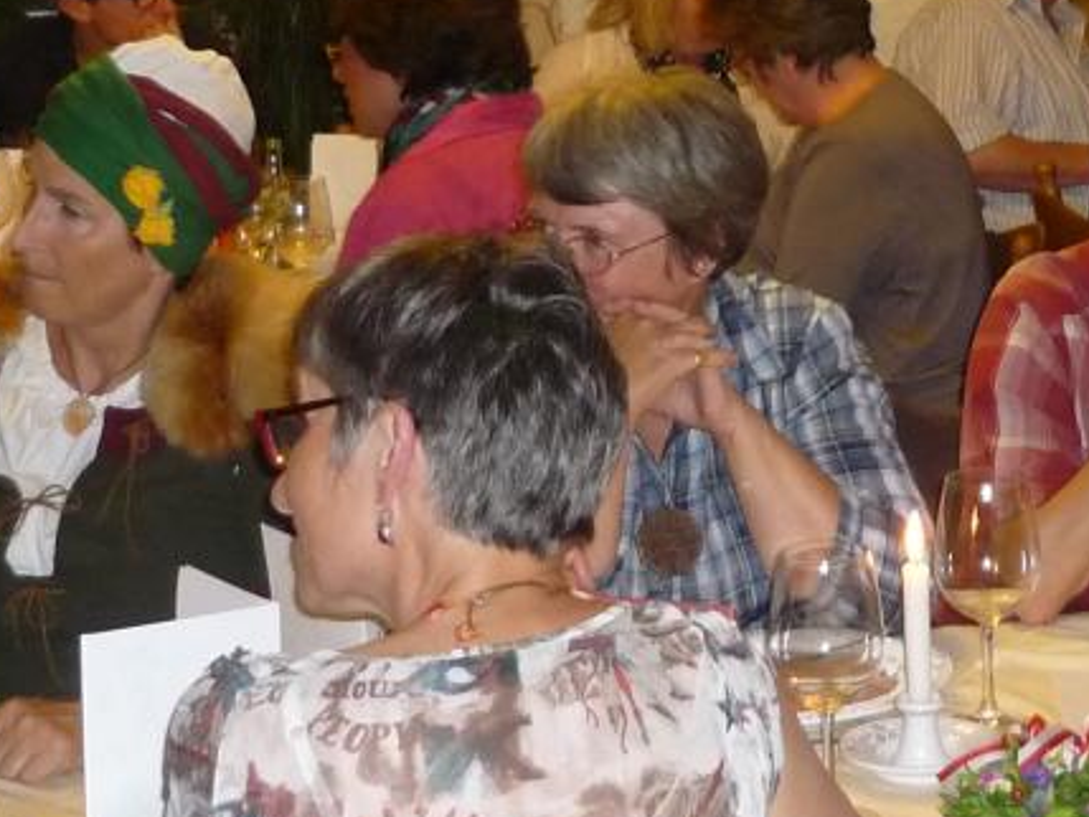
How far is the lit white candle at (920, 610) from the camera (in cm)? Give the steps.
Edges: (918, 509), (921, 711)
Real span ≈ 18.7 cm
Apparent span = √((921 - 918)² + (711 - 509)²) = 202 px
Focal length ≈ 2990 px
Depth = focal length × real span / apparent span = 2990 × 18.7 / 202 = 276.8 cm
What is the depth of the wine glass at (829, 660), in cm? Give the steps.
Edges: (819, 557), (832, 749)
Real span ≈ 17.7 cm
Apparent span = √((832 - 819)² + (749 - 557)²) = 192 px
Depth = focal length × real span / apparent span = 2990 × 17.7 / 192 = 275.6 cm
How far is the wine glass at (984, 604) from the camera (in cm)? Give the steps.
Edges: (992, 477), (985, 733)
Real span ≈ 23.9 cm
Apparent span = √((992 - 985)² + (733 - 477)²) = 256 px
Depth = focal length × real span / apparent span = 2990 × 23.9 / 256 = 279.1 cm
